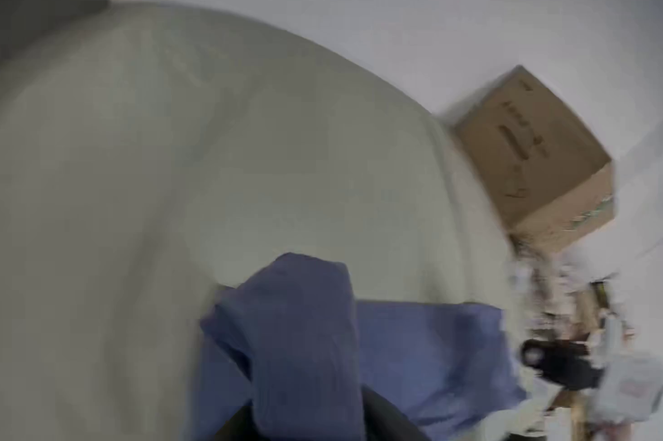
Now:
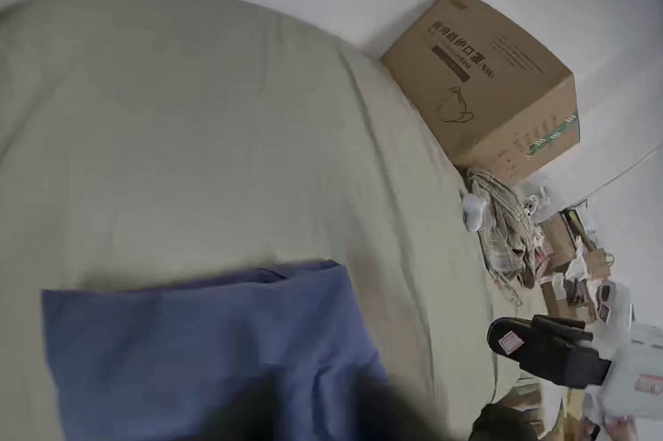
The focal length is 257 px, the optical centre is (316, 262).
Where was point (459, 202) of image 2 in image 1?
[510, 268]
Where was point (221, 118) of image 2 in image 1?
[374, 181]
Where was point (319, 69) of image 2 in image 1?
[418, 142]
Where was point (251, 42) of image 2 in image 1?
[372, 109]
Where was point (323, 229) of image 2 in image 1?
[436, 278]
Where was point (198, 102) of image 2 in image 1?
[357, 163]
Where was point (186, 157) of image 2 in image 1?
[361, 209]
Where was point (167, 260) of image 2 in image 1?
[361, 281]
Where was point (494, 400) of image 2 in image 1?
[521, 430]
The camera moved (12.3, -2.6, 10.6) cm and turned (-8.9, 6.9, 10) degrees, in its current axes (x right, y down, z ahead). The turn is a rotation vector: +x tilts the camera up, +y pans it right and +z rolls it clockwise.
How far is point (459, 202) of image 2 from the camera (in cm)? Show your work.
Same point in image 1: (510, 268)
Lens distortion: too large to triangulate
Depth by eye: about 54.1 cm
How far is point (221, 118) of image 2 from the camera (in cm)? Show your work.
Same point in image 1: (374, 181)
Lens distortion: too large to triangulate
Depth by eye: about 24.7 cm
